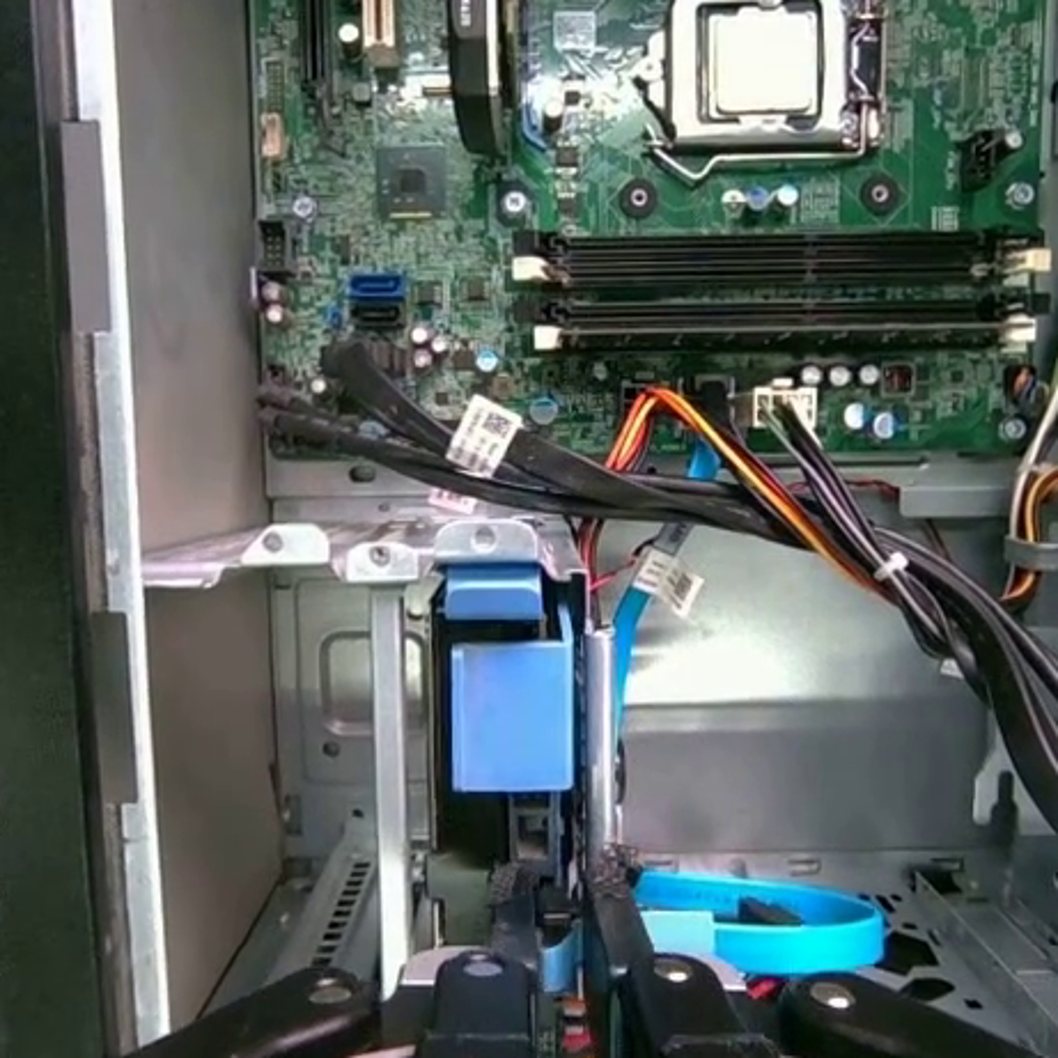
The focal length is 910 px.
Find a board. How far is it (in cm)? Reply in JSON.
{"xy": [962, 49], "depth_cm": 27.7}
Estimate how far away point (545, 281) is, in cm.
27.6
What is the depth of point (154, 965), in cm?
15.3
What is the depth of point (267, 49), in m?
0.282
